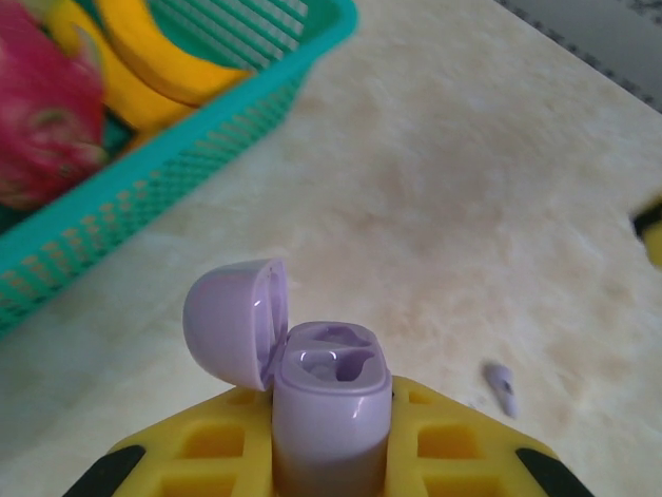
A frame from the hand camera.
Question: Camera-to-lilac charging case located at (331, 387) range in millimetres?
Answer: 63 mm, roughly.

Question: I need to know: is the point at (645, 187) nearer the camera than the dragon fruit located at (37, 121) is?
Answer: no

Question: What's the straight distance from the lilac charging case located at (331, 387) over to the point at (58, 173) in millimetres?
Answer: Somewhere around 231 mm.

Question: Is the point at (413, 44) nearer to the point the photo was taken from than the point at (58, 173)?
Answer: no

